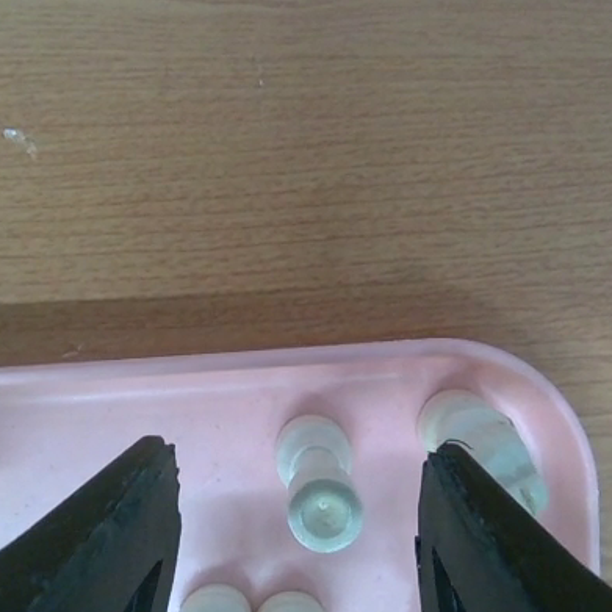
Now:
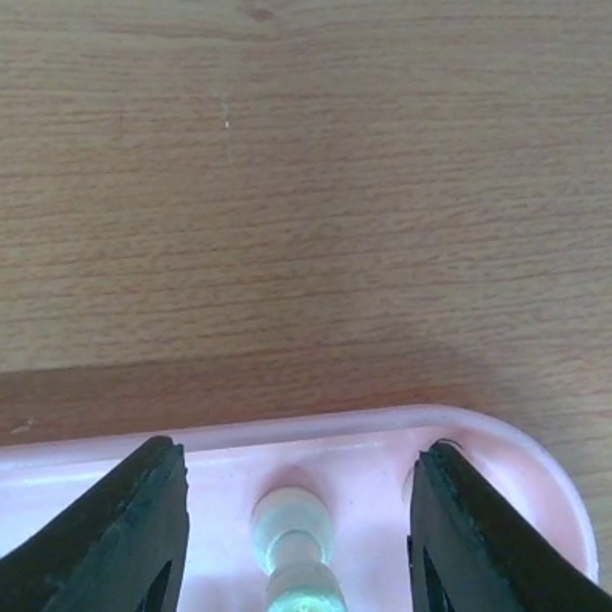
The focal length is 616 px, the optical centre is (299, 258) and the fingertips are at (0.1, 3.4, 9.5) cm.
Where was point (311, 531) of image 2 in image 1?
[331, 448]
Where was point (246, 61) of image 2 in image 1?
[279, 26]
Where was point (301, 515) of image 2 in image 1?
[322, 435]
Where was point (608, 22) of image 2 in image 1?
out of view
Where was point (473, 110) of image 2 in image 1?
[485, 72]
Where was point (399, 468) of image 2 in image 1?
[413, 402]
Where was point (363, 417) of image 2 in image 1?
[381, 347]
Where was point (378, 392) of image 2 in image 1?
[394, 329]
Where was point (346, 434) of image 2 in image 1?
[365, 360]
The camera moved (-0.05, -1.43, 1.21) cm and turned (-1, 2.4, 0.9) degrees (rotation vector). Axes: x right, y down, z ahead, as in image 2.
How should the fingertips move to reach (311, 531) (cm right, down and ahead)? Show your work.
In image 1: (331, 448)
Lens distortion: small
Without the rotation = (331, 448) rotated by (1, -2.4, -0.9) degrees = (308, 436)
Parallax in y = 436 - 531 = -95 px
Pixels from centre = 436 - 258 = 178 px
Depth = (focal length × move down - pixels from centre × move ahead) / parallax = (616 × (-1.43) - 178 × 1.21) / (-95) = (-880.88 - 215.38) / (-95) = -1096.26 / (-95) = 11.5 cm
Right of the camera = (x - centre x) × depth / focal length = (311 - 299) × 11.5 / 616 = 0.2 cm
Down from the camera = (y - centre y) × depth / focal length = (531 - 258) × 11.5 / 616 = 5.1 cm
Offset = (right, down, depth) - fingertips = (0.2, 5.1, 11.5) - (0.1, 3.4, 9.5) = (0.1, 1.7, 2.0) cm
Between the fingers? no
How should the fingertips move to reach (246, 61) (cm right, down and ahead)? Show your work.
In image 1: (279, 26)
Lens distortion: small
Without the rotation = (279, 26) rotated by (1, -2.4, -0.9) degrees = (249, 14)
Parallax in y = 14 - 61 = -47 px
Pixels from centre = 14 - 258 = -244 px
Depth = (focal length × move down - pixels from centre × move ahead) / parallax = (616 × (-1.43) - (-244) × 1.21) / (-47) = (-880.88 - (-295.24)) / (-47) = -585.64 / (-47) = 12.5 cm
Right of the camera = (x - centre x) × depth / focal length = (246 - 299) × 12.5 / 616 = -1.1 cm
Down from the camera = (y - centre y) × depth / focal length = (61 - 258) × 12.5 / 616 = -4.0 cm
Offset = (right, down, depth) - fingertips = (-1.1, -4.0, 12.5) - (0.1, 3.4, 9.5) = (-1.2, -7.4, 3.0) cm
Between the fingers? no
